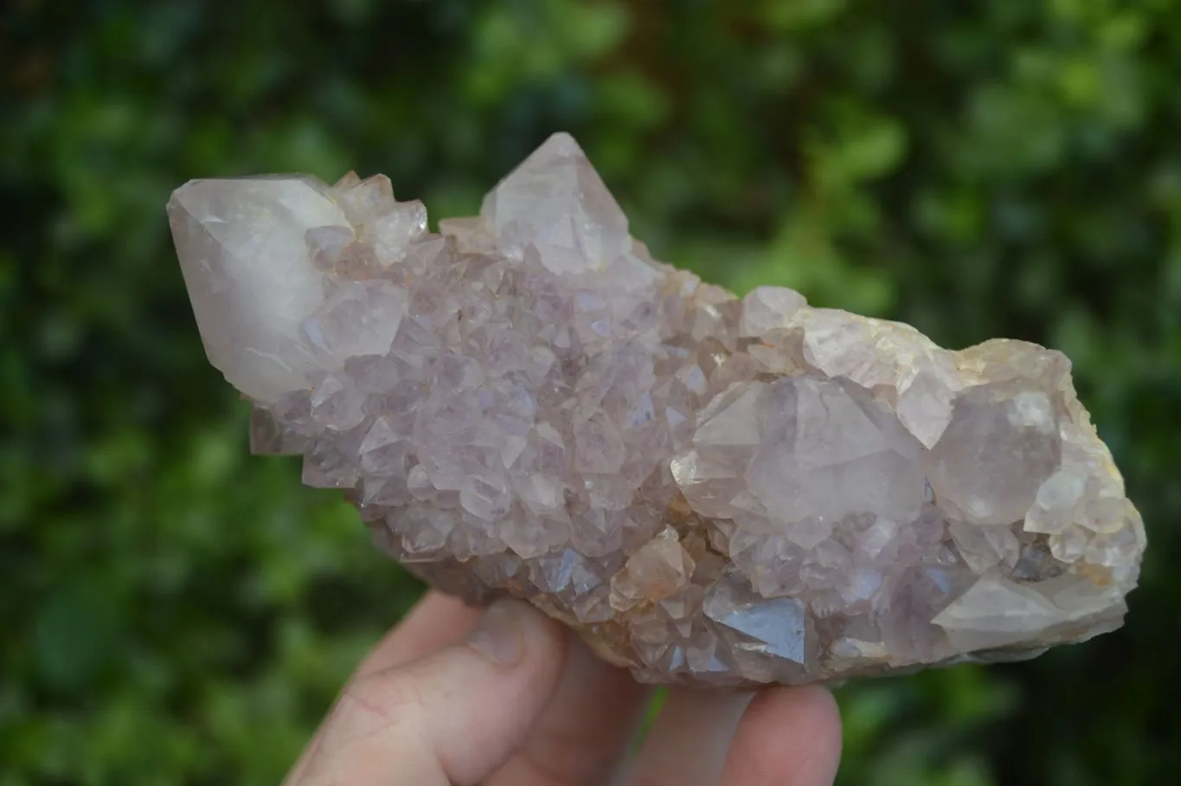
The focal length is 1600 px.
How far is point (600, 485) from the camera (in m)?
0.242
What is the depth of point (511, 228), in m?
0.254
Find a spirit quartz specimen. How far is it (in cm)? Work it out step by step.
Location: (657, 432)
Opposite edges: (182, 268), (1132, 588)
Span in the image = sqrt((1132 - 182)^2 + (588 - 268)^2) = 1002 px
Physical span: about 15.0 cm
Depth = focal length * physical span / span in the image = 1600 * 15.0 / 1002 = 24.0 cm
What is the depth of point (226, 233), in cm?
23.7
